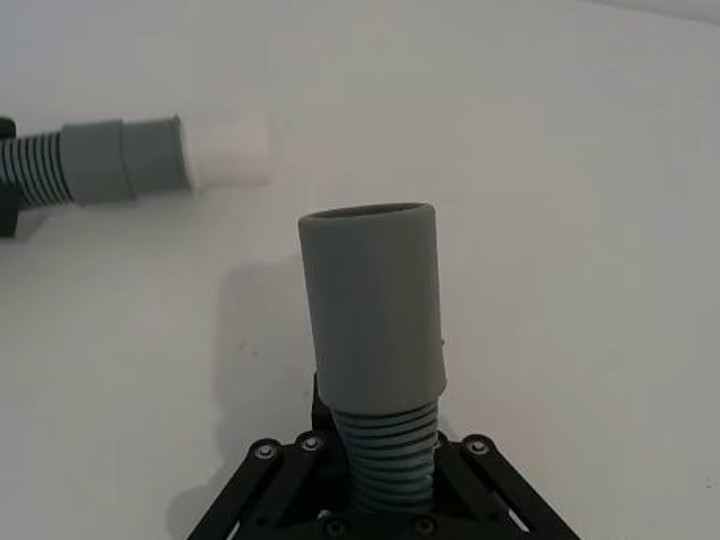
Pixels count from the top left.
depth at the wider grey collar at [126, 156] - 6.8 inches
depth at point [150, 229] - 7.2 inches
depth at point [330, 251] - 5.0 inches
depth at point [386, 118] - 8.1 inches
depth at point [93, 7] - 9.4 inches
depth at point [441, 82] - 8.5 inches
